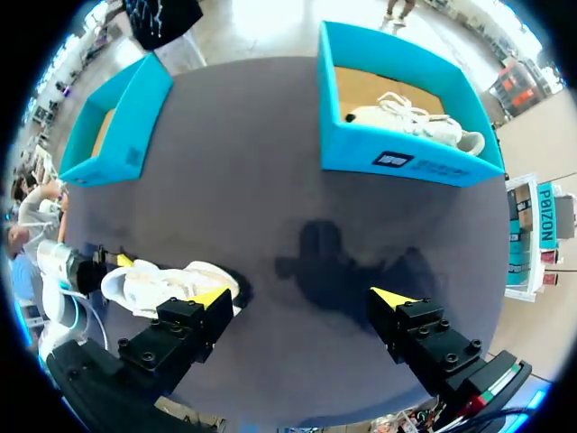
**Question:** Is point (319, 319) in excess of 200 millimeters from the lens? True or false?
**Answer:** True

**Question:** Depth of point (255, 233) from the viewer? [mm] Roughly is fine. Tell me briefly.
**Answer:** The range from the camera to point (255, 233) is 313 millimeters.

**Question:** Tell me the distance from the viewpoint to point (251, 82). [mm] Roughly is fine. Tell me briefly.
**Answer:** In camera coordinates, point (251, 82) has a depth of 340 millimeters.

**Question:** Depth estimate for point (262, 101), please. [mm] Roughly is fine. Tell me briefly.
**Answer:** Judging by eye, point (262, 101) is 335 millimeters from the camera.

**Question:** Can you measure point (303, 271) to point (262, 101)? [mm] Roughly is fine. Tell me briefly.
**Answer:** The distance separating point (303, 271) and point (262, 101) is roughly 347 millimeters.

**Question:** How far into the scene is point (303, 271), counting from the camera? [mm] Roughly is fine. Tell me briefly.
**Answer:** Looking through the camera, point (303, 271) is about 310 millimeters away.

